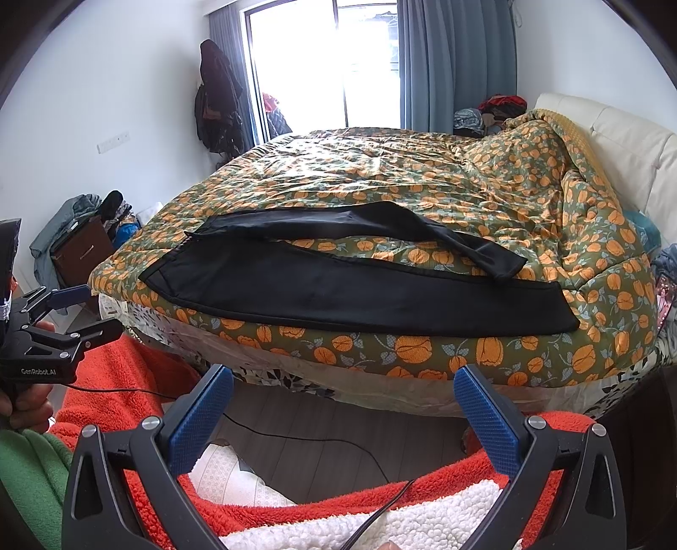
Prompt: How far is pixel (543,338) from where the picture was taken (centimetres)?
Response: About 33.0 centimetres.

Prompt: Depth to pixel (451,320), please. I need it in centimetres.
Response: About 36.9 centimetres.

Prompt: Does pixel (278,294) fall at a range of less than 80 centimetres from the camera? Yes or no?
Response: Yes.

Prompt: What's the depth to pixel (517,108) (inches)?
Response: About 54.6 inches.

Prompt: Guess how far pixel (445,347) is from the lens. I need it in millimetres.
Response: About 357 millimetres.

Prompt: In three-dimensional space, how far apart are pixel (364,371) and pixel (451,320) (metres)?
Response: About 0.156 metres.

